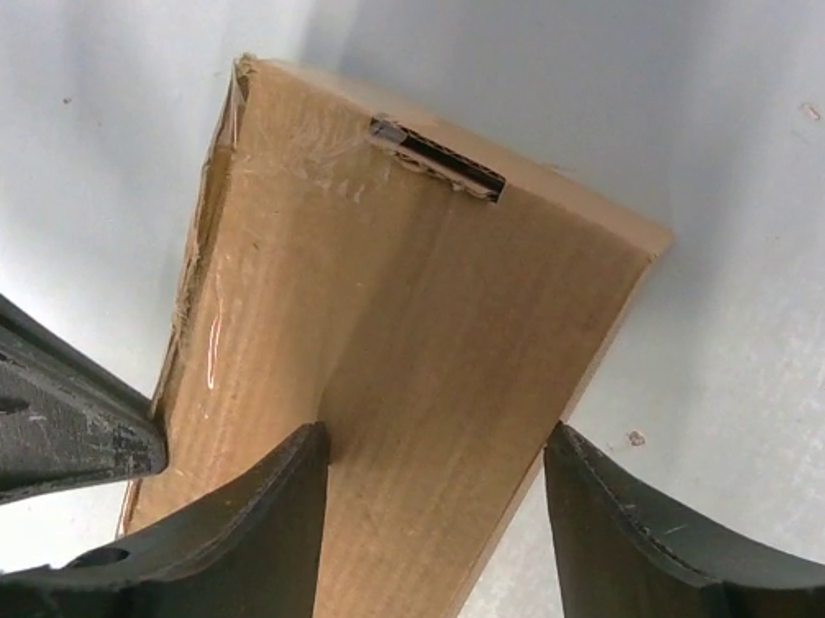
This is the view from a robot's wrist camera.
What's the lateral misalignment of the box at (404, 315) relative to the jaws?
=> 0.5 centimeters to the left
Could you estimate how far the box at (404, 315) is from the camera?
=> 13.6 centimeters
